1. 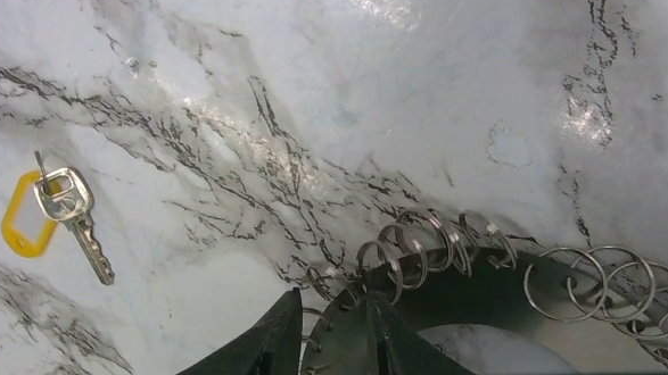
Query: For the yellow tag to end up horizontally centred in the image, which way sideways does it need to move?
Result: right
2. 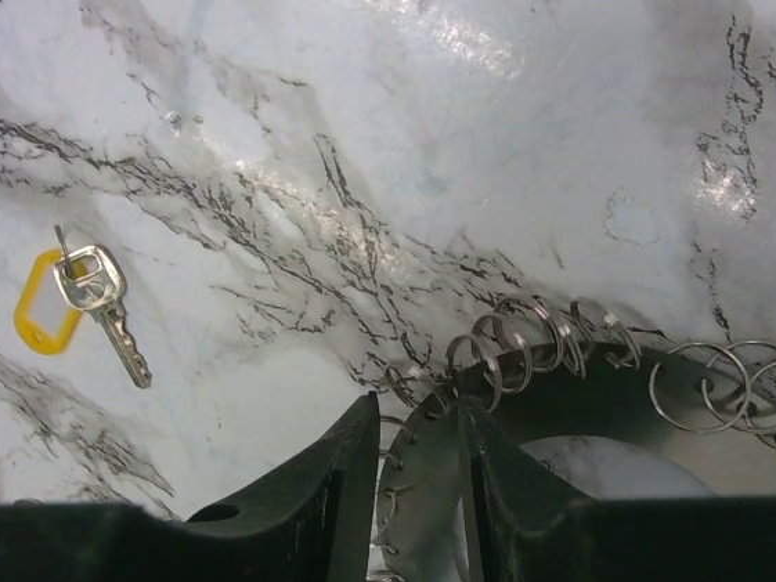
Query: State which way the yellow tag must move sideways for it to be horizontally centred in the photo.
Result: right
